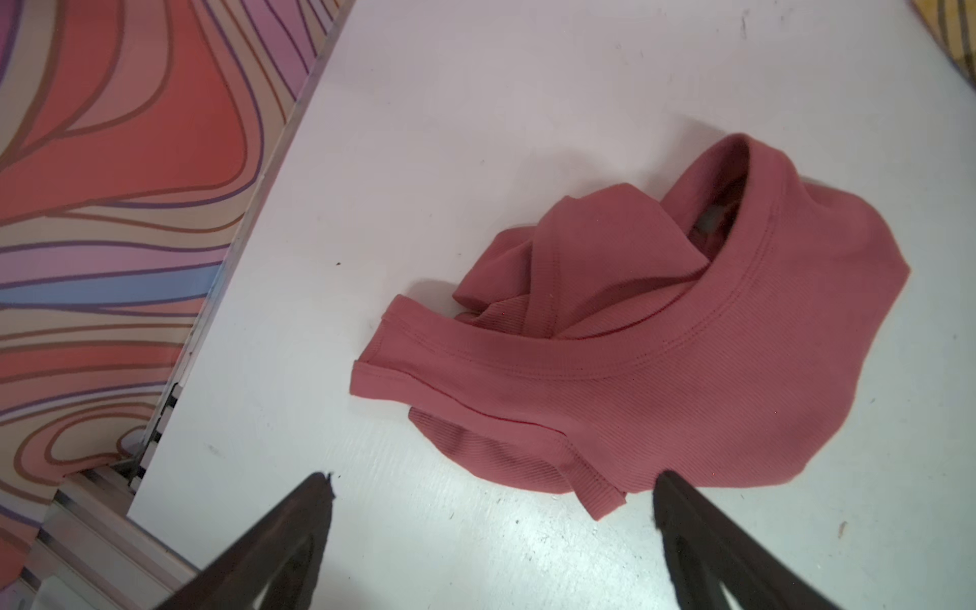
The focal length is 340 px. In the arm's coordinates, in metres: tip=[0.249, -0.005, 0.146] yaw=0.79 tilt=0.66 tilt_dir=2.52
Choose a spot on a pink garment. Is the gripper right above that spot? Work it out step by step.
Pink garment: pixel (662, 337)
Going straight down, the gripper lands at: (509, 431)
Offset right in the picture ≈ 0.079 m
Offset up in the picture ≈ 0.046 m
Picture right, in the arm's axes = (cos(yaw), sin(yaw)) = (cos(0.79), sin(0.79)) = (0.704, 0.710)
Picture up, in the arm's axes = (-sin(yaw), cos(yaw)) = (-0.710, 0.704)
Move = offset right × picture right + offset up × picture up = 0.079 × (0.704, 0.710) + 0.046 × (-0.710, 0.704) = (0.023, 0.088) m
Goal = tip + move = (0.249, -0.005) + (0.023, 0.088) = (0.272, 0.083) m
Distance to move = √(0.023² + 0.088²) = 0.091 m
Lined up (within 0.02 m)? 0.091 ≥ 0.02, so no
